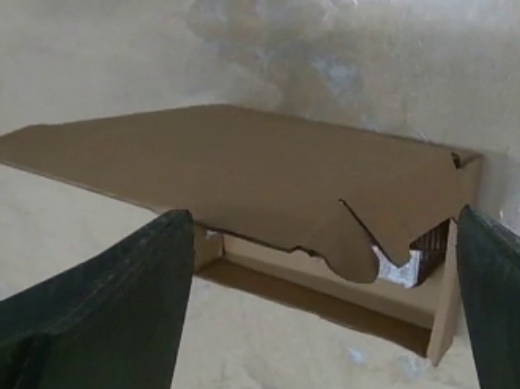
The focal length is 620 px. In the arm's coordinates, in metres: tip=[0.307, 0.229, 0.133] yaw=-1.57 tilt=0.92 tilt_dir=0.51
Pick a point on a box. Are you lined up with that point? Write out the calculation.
Box: at (292, 199)
Where the gripper would land if it went straight down: (340, 214)
Error right in the picture: about -0.017 m
Error up in the picture: about 0.002 m
Picture right, in the arm's axes = (cos(yaw), sin(yaw)) = (cos(-1.57), sin(-1.57)) = (0.001, -1.000)
Picture up, in the arm's axes = (-sin(yaw), cos(yaw)) = (1.000, 0.001)
Move = error right * picture right + error up * picture up = -0.017 * (0.001, -1.000) + 0.002 * (1.000, 0.001) = (0.002, 0.017) m
Goal = tip + move = (0.307, 0.229) + (0.002, 0.017) = (0.309, 0.246) m
Distance to move = sqrt(0.002^2 + 0.017^2) = 0.017 m
Lined up (within 0.02 m)? 0.017 < 0.02, so yes
